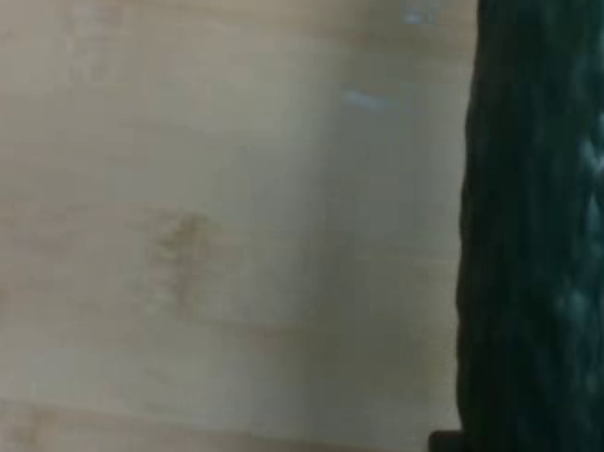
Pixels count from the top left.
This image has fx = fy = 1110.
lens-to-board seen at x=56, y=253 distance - 0.253m
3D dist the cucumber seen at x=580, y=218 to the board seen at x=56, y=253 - 0.145m
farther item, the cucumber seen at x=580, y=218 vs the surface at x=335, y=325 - the surface at x=335, y=325
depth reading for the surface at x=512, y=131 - 0.143m
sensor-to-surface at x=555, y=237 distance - 0.139m
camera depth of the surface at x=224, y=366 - 0.246m
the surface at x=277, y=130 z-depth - 0.263m
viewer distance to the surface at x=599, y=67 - 0.138m
